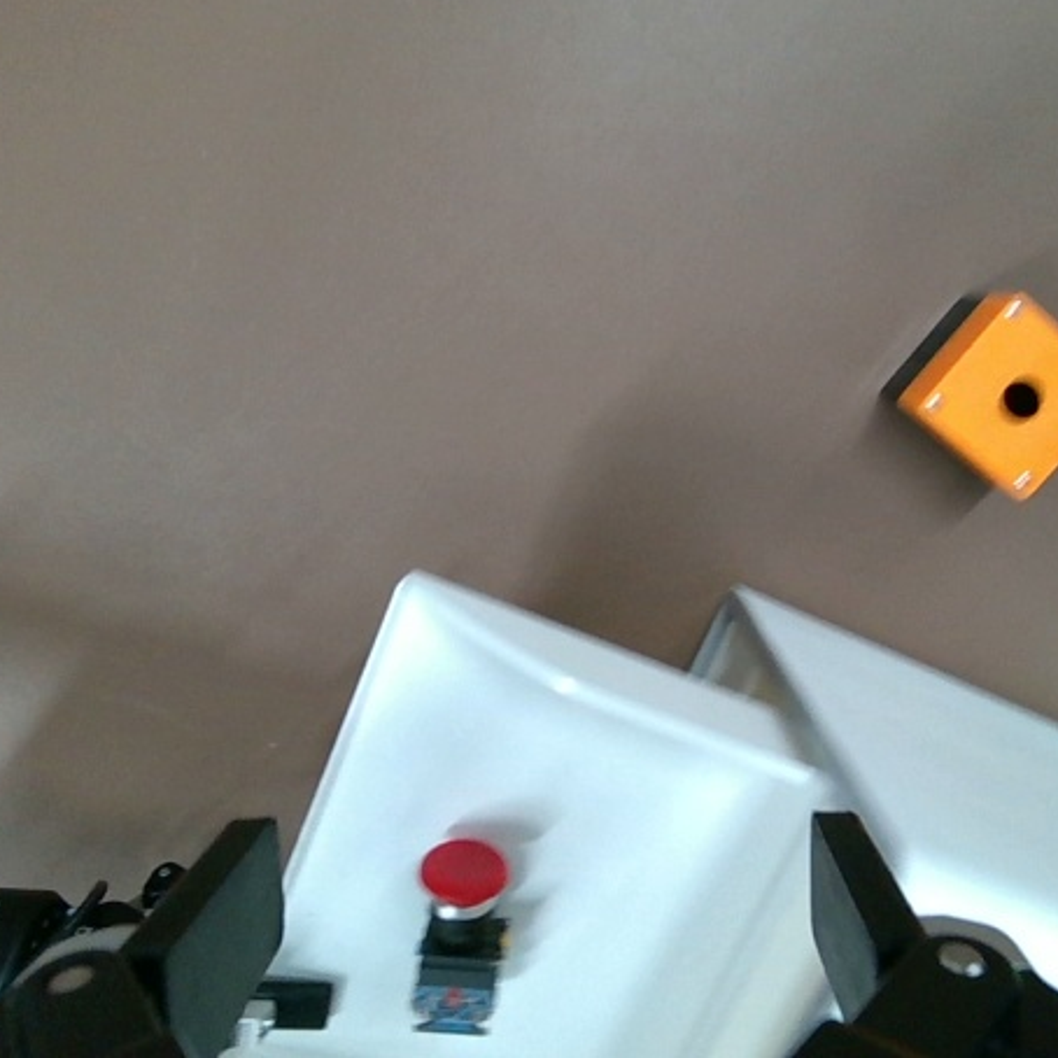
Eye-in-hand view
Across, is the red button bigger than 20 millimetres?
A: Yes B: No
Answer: A
